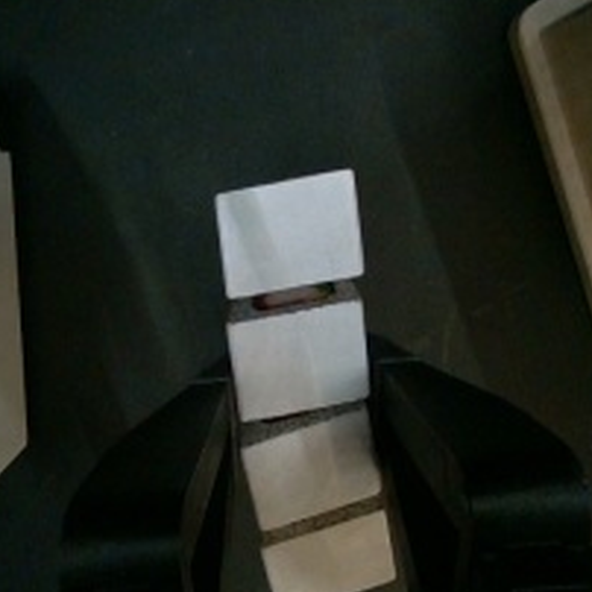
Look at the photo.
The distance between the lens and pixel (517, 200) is 19.2 cm.
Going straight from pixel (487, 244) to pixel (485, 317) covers 2.4 cm.
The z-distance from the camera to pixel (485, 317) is 19.9 cm.
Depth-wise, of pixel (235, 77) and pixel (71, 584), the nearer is pixel (71, 584).
